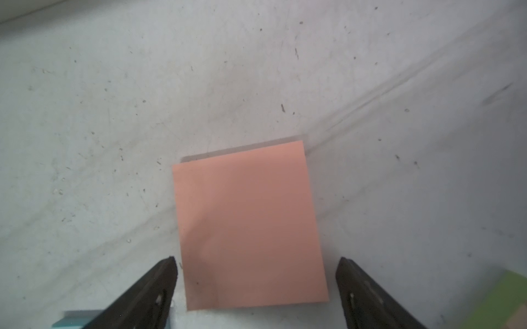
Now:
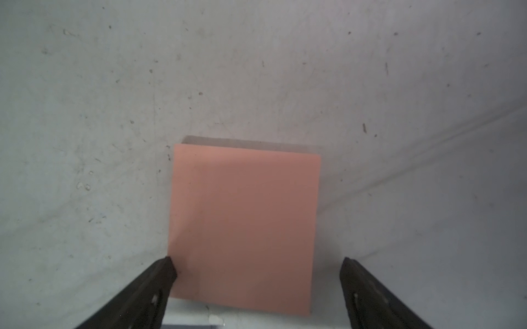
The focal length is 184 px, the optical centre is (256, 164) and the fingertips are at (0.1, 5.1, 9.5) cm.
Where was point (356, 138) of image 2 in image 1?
[277, 118]
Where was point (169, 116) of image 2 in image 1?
[121, 124]
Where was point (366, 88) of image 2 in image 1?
[280, 73]
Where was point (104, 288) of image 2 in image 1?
[74, 279]
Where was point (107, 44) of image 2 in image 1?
[73, 74]
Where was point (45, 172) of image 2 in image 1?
[30, 183]
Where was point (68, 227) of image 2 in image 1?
[47, 227]
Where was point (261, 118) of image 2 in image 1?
[193, 114]
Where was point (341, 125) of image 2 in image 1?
[261, 108]
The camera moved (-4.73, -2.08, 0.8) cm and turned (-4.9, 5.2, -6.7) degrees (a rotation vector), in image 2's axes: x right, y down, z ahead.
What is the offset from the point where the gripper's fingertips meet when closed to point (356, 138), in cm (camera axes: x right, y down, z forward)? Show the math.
Match in image 1: (277, 118)
Lens distortion: small
Corrected for the turn = (277, 118) rotated by (4.9, -5.2, 6.7) degrees = (267, 103)
Parallax in x = 267 - 356 = -89 px
Pixels from centre = 267 - 256 = 11 px
Depth = (focal length * move right - pixels from centre * move ahead) / parallax = (184 * (-4.73) - 11 * 0.8) / (-89) = (-870.32 - 8.8) / (-89) = -879.12 / (-89) = 9.9 cm
Right of the camera = (x - centre x) * depth / focal length = (356 - 256) * 9.9 / 184 = 5.4 cm
Down from the camera = (y - centre y) * depth / focal length = (138 - 164) * 9.9 / 184 = -1.4 cm
From the fingertips = (right, down, depth) - fingertips = (5.4, -1.4, 9.9) - (0.1, 5.1, 9.5) = (5.3, -6.5, 0.4) cm
Would the fingertips close on that exact spot? no
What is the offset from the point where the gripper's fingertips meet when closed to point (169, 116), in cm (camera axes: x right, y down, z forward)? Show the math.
Match in image 1: (121, 124)
Lens distortion: small
Corrected for the turn = (121, 124) rotated by (4.9, -5.2, 6.7) degrees = (96, 85)
Parallax in x = 96 - 169 = -73 px
Pixels from centre = 96 - 256 = -160 px
Depth = (focal length * move right - pixels from centre * move ahead) / parallax = (184 * (-4.73) - (-160) * 0.8) / (-73) = (-870.32 - (-128)) / (-73) = -742.32 / (-73) = 10.2 cm
Right of the camera: about -4.8 cm
Down from the camera: about -2.5 cm
From the fingertips = (right, down, depth) - fingertips = (-4.8, -2.5, 10.2) - (0.1, 5.1, 9.5) = (-4.9, -7.6, 0.7) cm
Would the fingertips close on that exact spot? no
